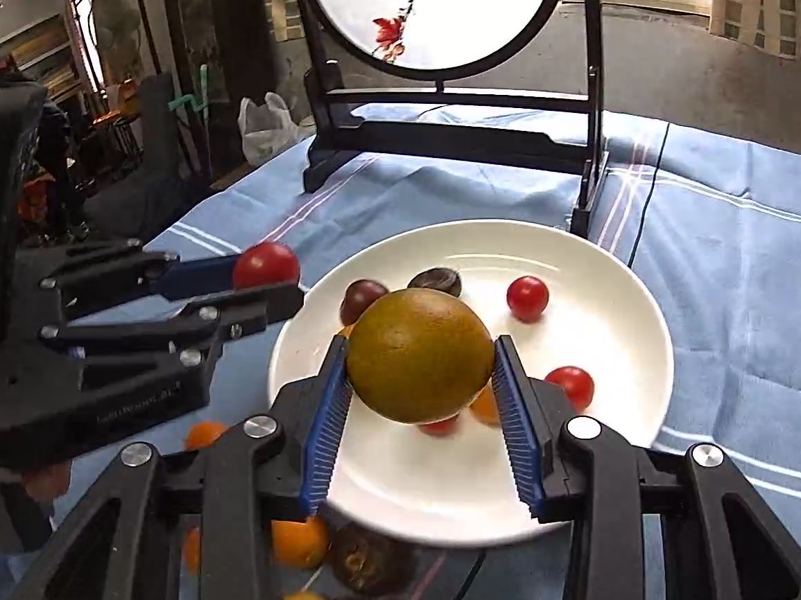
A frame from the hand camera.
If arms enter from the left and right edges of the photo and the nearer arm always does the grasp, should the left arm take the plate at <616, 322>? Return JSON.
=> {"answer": "no"}
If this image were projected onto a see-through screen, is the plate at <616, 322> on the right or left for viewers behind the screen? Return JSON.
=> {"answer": "left"}
